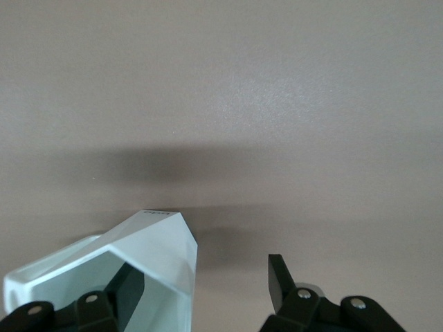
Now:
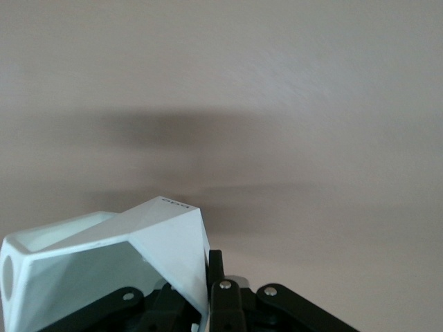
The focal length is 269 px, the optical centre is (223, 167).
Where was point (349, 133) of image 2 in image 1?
[320, 124]
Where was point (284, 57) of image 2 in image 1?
[243, 50]
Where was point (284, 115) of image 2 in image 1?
[250, 110]
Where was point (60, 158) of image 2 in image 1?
[14, 173]
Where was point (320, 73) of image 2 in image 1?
[283, 64]
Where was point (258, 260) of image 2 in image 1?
[238, 272]
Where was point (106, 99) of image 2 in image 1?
[62, 107]
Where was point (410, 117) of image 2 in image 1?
[381, 103]
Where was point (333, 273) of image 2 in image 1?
[322, 281]
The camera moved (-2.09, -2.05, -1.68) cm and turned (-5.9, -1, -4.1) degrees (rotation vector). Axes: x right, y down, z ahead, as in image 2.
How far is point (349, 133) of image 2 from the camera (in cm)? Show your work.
In image 1: (320, 124)
Lens distortion: small
With the camera's turn undone = (320, 124) rotated by (5.9, 1, 4.1) degrees = (331, 102)
Shift in y = 102 - 133 = -31 px
Pixels from centre = 102 - 167 = -65 px
Depth = (focal length * move down - pixels from centre * move ahead) / shift = (269 * (-2.05) - (-65) * (-1.68)) / (-31) = (-551.45 - 109.2) / (-31) = -660.65 / (-31) = 21.3 cm
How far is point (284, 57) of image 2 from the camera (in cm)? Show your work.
In image 1: (243, 50)
Lens distortion: small
With the camera's turn undone = (243, 50) rotated by (5.9, 1, 4.1) degrees = (259, 17)
Shift in y = 17 - 57 = -40 px
Pixels from centre = 17 - 167 = -150 px
Depth = (focal length * move down - pixels from centre * move ahead) / shift = (269 * (-2.05) - (-150) * (-1.68)) / (-40) = (-551.45 - 252) / (-40) = -803.45 / (-40) = 20.1 cm
